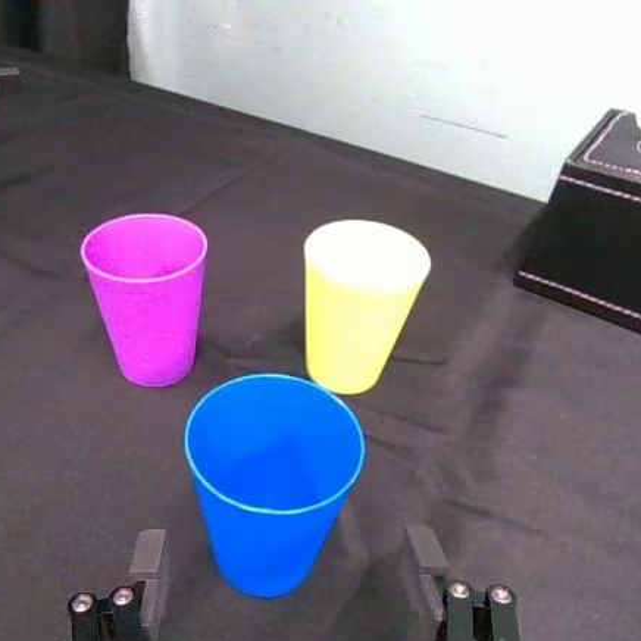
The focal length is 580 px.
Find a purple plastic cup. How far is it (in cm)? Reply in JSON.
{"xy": [147, 299], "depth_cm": 27.9}
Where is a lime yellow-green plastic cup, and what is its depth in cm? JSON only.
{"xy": [363, 305], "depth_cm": 27.9}
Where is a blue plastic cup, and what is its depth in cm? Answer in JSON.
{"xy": [272, 487], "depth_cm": 26.8}
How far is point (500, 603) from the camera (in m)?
0.15
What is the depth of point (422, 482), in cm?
29.3
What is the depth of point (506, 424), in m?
0.32
